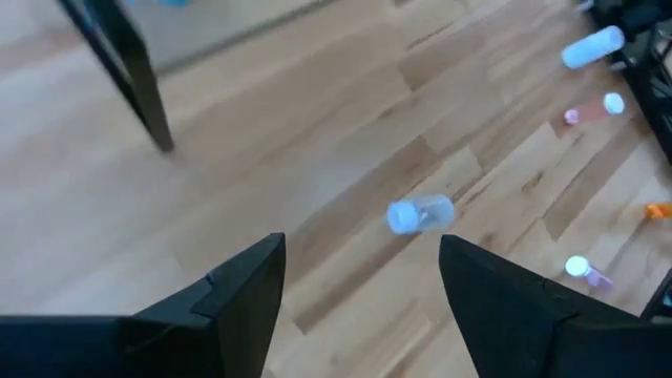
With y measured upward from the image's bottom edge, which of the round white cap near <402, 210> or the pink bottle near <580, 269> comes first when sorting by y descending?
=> the round white cap
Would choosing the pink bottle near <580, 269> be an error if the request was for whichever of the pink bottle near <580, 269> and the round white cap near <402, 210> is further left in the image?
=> yes
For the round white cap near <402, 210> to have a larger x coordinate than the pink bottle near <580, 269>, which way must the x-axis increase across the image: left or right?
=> left
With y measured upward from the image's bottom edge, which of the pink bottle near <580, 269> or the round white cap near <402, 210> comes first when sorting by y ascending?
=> the pink bottle
